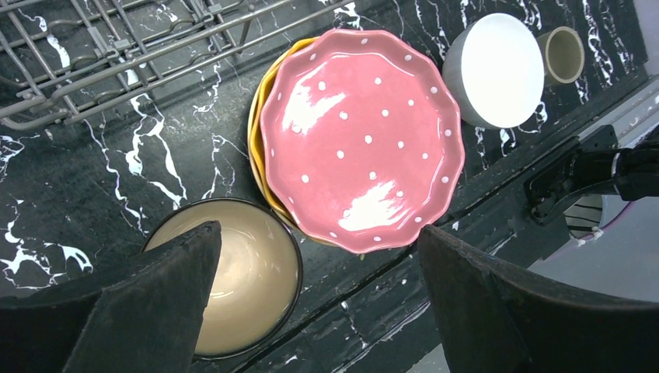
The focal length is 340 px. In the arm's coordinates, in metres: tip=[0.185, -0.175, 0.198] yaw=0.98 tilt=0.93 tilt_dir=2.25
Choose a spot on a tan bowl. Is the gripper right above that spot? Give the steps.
Tan bowl: pixel (257, 283)
Where the gripper would land: (262, 211)
Gap right in the picture ≈ 0.004 m
Gap up in the picture ≈ -0.066 m
Picture right, in the arm's axes = (cos(yaw), sin(yaw)) = (cos(0.98), sin(0.98)) = (0.557, 0.830)
Picture up, in the arm's axes = (-sin(yaw), cos(yaw)) = (-0.830, 0.557)
Move = gap right · picture right + gap up · picture up = 0.004 · (0.557, 0.830) + (-0.066) · (-0.830, 0.557) = (0.057, -0.033) m
Goal = tip + move = (0.185, -0.175) + (0.057, -0.033) = (0.242, -0.208) m
Distance to move = √(0.057² + (-0.033)²) = 0.066 m
Lined up (within 0.02 m)? 0.066 ≥ 0.02, so no
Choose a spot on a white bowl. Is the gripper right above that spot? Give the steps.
White bowl: pixel (493, 71)
Where the gripper would land: (262, 211)
Gap right in the picture ≈ 0.236 m
Gap up in the picture ≈ 0.139 m
Picture right, in the arm's axes = (cos(yaw), sin(yaw)) = (cos(0.98), sin(0.98)) = (0.557, 0.830)
Picture up, in the arm's axes = (-sin(yaw), cos(yaw)) = (-0.830, 0.557)
Move = gap right · picture right + gap up · picture up = 0.236 · (0.557, 0.830) + 0.139 · (-0.830, 0.557) = (0.016, 0.273) m
Goal = tip + move = (0.185, -0.175) + (0.016, 0.273) = (0.201, 0.098) m
Distance to move = √(0.016² + 0.273²) = 0.273 m
Lined up (within 0.02 m)? 0.273 ≥ 0.02, so no
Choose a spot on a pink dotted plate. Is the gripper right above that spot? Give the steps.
Pink dotted plate: pixel (360, 114)
Where the gripper would land: (262, 211)
Gap right in the picture ≈ 0.092 m
Gap up in the picture ≈ 0.086 m
Picture right, in the arm's axes = (cos(yaw), sin(yaw)) = (cos(0.98), sin(0.98)) = (0.557, 0.830)
Picture up, in the arm's axes = (-sin(yaw), cos(yaw)) = (-0.830, 0.557)
Move = gap right · picture right + gap up · picture up = 0.092 · (0.557, 0.830) + 0.086 · (-0.830, 0.557) = (-0.020, 0.124) m
Goal = tip + move = (0.185, -0.175) + (-0.020, 0.124) = (0.165, -0.051) m
Distance to move = √((-0.020)² + 0.124²) = 0.126 m
Lined up (within 0.02 m)? 0.126 ≥ 0.02, so no
